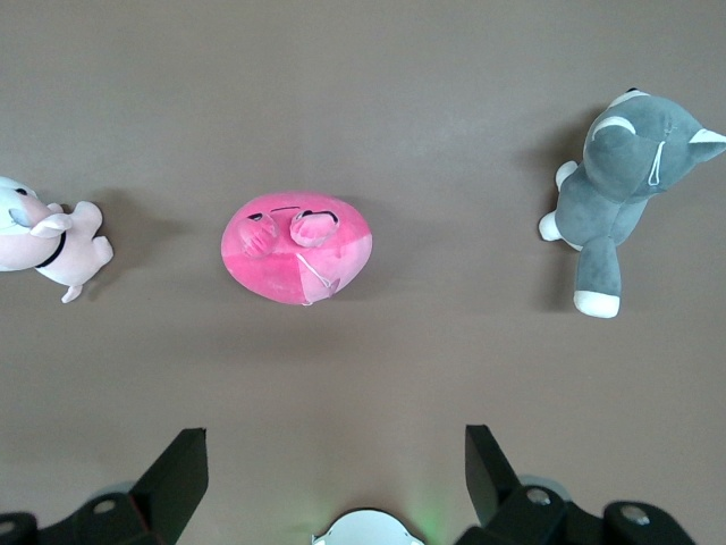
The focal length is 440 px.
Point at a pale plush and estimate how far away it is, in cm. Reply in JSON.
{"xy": [643, 142], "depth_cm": 46.0}
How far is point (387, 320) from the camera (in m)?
0.66
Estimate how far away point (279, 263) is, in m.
0.51
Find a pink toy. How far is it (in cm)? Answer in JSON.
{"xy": [296, 246], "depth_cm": 49.0}
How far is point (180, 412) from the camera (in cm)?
70.5
